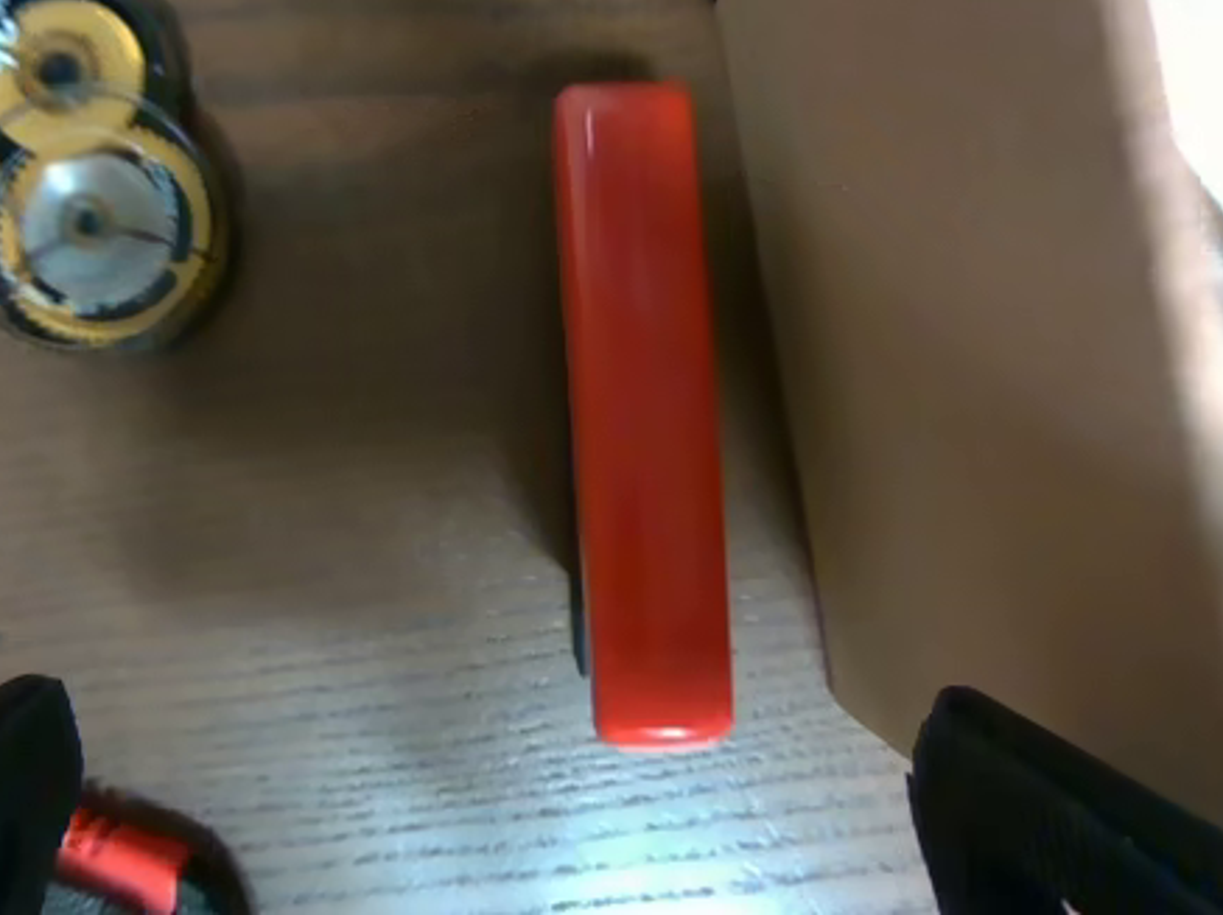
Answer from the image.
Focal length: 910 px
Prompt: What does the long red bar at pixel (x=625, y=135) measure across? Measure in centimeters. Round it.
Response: Somewhere near 2 cm.

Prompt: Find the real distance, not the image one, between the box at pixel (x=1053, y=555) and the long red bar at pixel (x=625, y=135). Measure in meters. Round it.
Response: Roughly 0.08 m.

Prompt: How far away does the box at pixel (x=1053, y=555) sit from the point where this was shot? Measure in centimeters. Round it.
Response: Roughly 9 cm from the viewpoint.

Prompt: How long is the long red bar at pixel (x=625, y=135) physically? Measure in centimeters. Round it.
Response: 10 cm or so.

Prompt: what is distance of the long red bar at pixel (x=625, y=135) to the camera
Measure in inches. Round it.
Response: 5 in from the camera.

